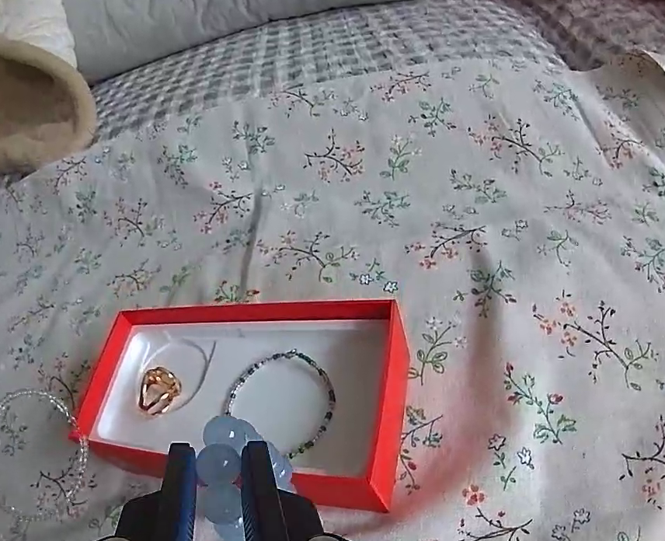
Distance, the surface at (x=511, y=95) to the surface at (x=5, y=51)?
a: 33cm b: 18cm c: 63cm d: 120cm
c
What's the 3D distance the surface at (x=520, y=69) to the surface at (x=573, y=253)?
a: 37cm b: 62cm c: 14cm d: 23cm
d
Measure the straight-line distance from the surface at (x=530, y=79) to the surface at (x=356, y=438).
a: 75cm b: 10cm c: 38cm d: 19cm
c
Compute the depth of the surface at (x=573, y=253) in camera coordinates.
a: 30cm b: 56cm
a
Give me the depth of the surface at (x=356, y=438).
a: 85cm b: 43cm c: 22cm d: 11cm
c
